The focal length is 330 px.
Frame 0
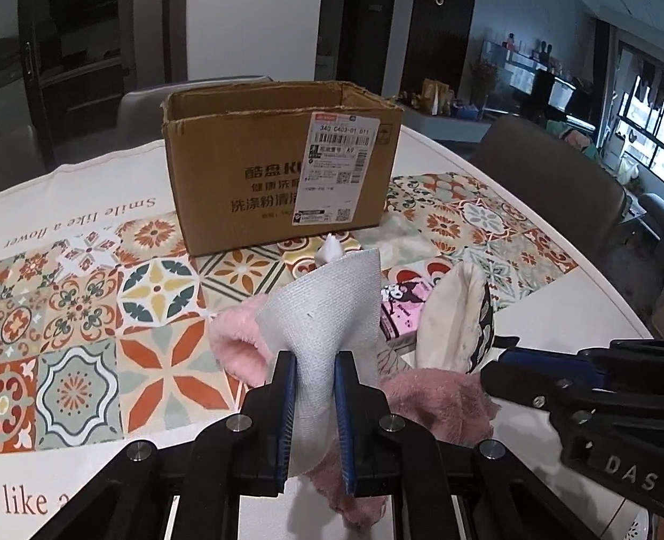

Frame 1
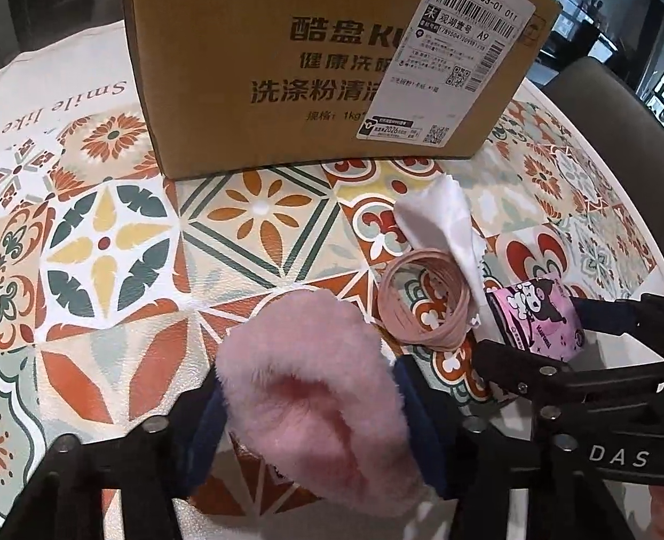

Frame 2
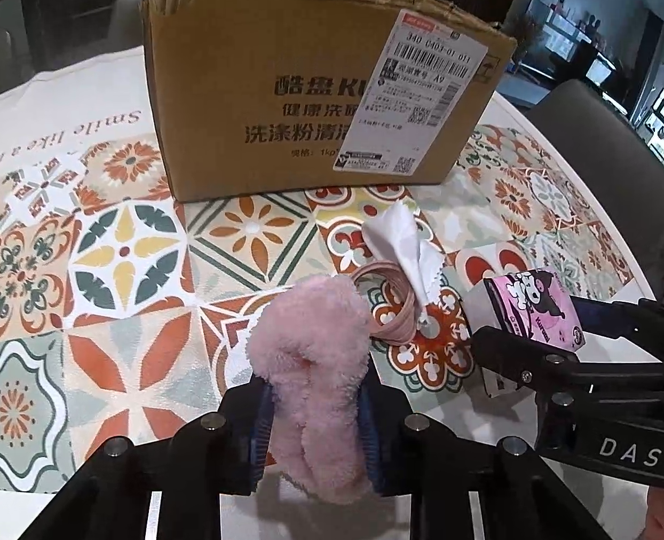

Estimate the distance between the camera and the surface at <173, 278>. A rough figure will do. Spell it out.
Nineteen centimetres
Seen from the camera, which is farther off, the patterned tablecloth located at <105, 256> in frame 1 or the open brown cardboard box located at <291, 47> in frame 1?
The patterned tablecloth
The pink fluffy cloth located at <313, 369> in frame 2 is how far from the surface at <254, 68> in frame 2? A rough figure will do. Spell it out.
Fifteen centimetres
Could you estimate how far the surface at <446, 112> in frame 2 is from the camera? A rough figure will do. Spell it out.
Twenty-one centimetres
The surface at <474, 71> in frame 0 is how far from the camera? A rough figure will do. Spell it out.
Two hundred thirty-eight centimetres
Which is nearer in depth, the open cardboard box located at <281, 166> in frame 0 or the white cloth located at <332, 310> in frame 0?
The white cloth
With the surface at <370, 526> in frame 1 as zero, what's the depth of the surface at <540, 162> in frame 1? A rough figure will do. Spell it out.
Seventeen centimetres
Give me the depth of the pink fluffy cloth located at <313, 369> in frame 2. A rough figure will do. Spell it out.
Ten centimetres
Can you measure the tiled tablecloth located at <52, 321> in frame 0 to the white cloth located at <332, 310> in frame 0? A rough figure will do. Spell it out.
Thirty-one centimetres
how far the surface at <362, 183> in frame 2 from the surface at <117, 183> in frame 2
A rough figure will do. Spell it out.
Twenty centimetres
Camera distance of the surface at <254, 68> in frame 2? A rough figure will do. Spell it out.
Fifteen centimetres
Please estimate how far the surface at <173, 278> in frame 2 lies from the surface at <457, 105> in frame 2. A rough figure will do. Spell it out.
Twenty-three centimetres
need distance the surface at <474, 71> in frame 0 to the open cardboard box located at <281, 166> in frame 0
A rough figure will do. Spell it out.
Three hundred centimetres
